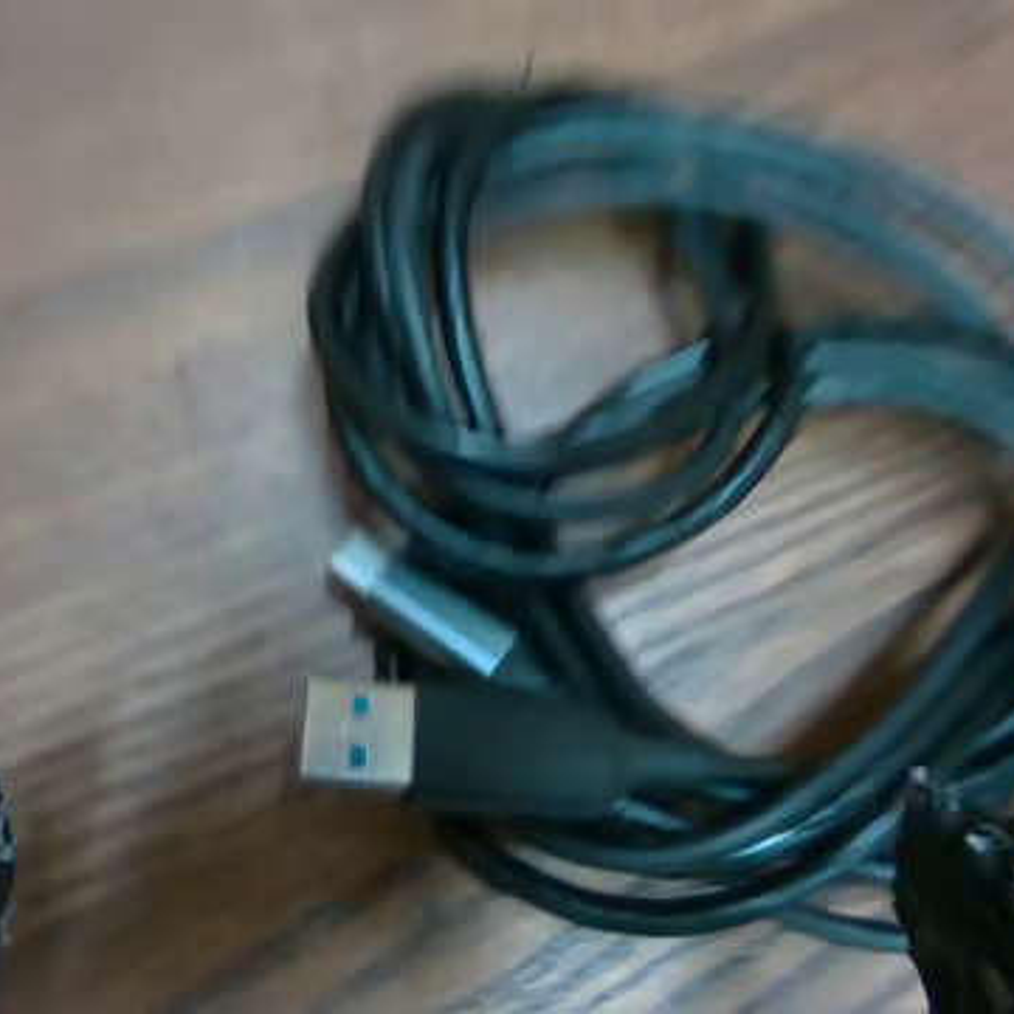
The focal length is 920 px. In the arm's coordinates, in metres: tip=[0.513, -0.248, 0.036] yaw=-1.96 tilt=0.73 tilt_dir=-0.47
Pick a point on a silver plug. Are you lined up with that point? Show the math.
Silver plug: pixel (423, 609)
Where the gripper would land, going straight down: (450, 821)
Offset right in the picture ≈ -0.003 m
Offset up in the picture ≈ 0.027 m
Picture right, in the arm's axes = (cos(yaw), sin(yaw)) = (cos(-1.96), sin(-1.96)) = (-0.379, -0.925)
Picture up, in the arm's axes = (-sin(yaw), cos(yaw)) = (0.925, -0.379)
Move = offset right × picture right + offset up × picture up = -0.003 × (-0.379, -0.925) + 0.027 × (0.925, -0.379) = (0.026, -0.007) m
Target = tip + move = (0.513, -0.248) + (0.026, -0.007) = (0.539, -0.255) m
Distance to move = √(0.026² + (-0.007)²) = 0.027 m
Lined up (within 0.02 m)? 0.027 ≥ 0.02, so no
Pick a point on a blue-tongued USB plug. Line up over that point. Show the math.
Blue-tongued USB plug: pixel (361, 736)
Where the gripper would land, going straight down: (450, 821)
Offset right in the picture ≈ -0.011 m
Offset up in the picture ≈ 0.009 m
Picture right, in the arm's axes = (cos(yaw), sin(yaw)) = (cos(-1.96), sin(-1.96)) = (-0.379, -0.925)
Picture up, in the arm's axes = (-sin(yaw), cos(yaw)) = (0.925, -0.379)
Move = offset right × picture right + offset up × picture up = -0.011 × (-0.379, -0.925) + 0.009 × (0.925, -0.379) = (0.012, 0.007) m
Target = tip + move = (0.513, -0.248) + (0.012, 0.007) = (0.525, -0.241) m
Distance to move = √(0.012² + 0.007²) = 0.014 m
Lined up before moving (within 0.02 m)? 0.014 < 0.02, so yes
